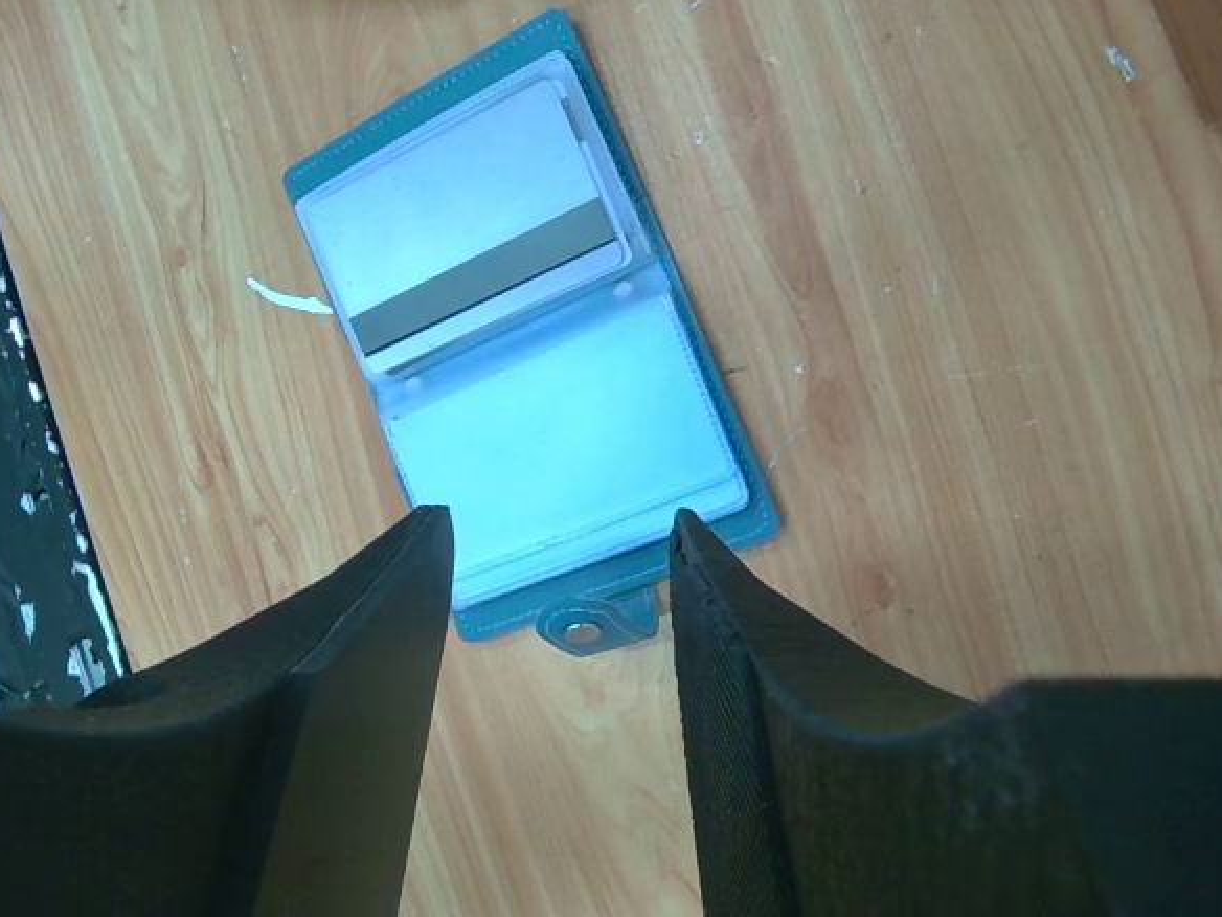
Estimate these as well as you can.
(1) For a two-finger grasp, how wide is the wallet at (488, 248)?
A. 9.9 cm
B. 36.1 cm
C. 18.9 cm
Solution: A
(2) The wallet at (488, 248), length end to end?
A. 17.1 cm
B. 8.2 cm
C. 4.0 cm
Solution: A
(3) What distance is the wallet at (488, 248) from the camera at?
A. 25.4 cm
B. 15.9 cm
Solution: A
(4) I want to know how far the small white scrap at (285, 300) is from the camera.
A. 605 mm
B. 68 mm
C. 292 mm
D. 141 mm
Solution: C
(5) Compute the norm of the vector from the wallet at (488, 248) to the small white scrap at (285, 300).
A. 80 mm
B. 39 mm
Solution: A
